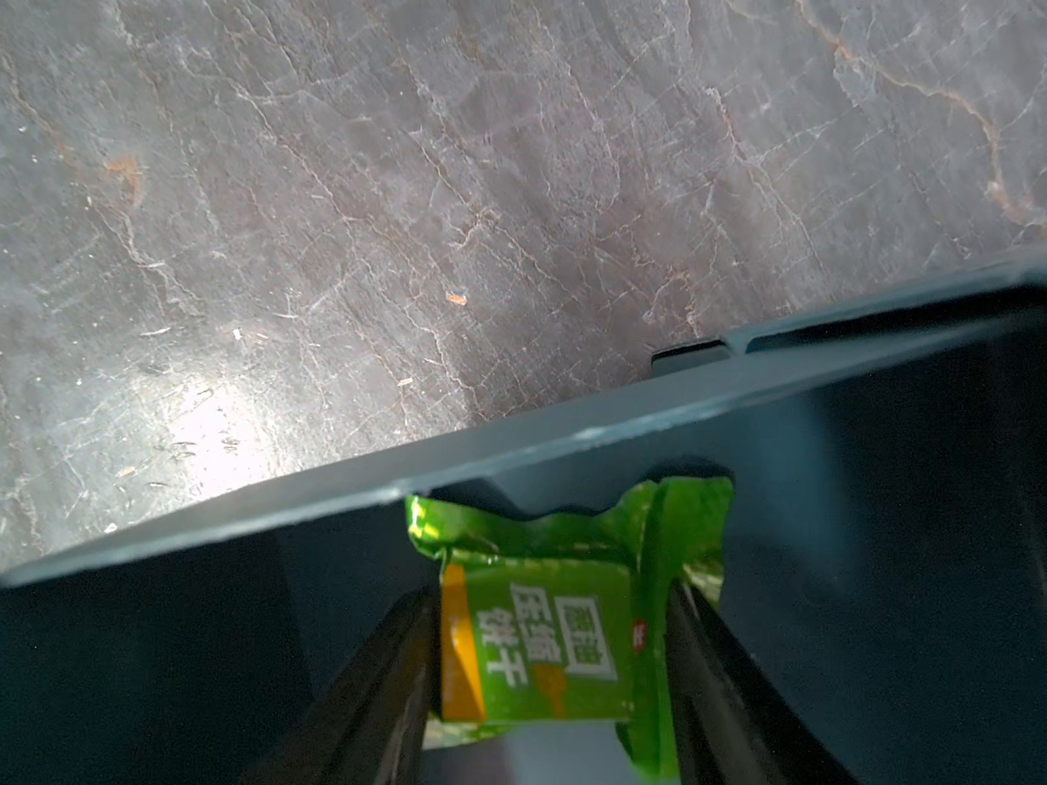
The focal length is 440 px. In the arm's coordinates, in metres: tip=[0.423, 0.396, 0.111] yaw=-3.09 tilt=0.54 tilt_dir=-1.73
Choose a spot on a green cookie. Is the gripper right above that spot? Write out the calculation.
Green cookie: at (534, 651)
Spot straight below the gripper: (544, 631)
Offset right in the image: about -0.003 m
Offset up in the image: about -0.002 m
Image right, in the arm's axes = (cos(yaw), sin(yaw)) = (cos(-3.09), sin(-3.09)) = (-0.999, -0.052)
Image up, in the arm's axes = (-sin(yaw), cos(yaw)) = (0.052, -0.999)
Move = offset right * image right + offset up * image up = -0.003 * (-0.999, -0.052) + (-0.002) * (0.052, -0.999) = (0.003, 0.002) m
New position = tip + move = (0.423, 0.396) + (0.003, 0.002) = (0.426, 0.398) m
Length of the move = sqrt(0.003^2 + 0.002^2) = 0.004 m
Lined up (within 0.02 m)? 0.004 < 0.02, so yes
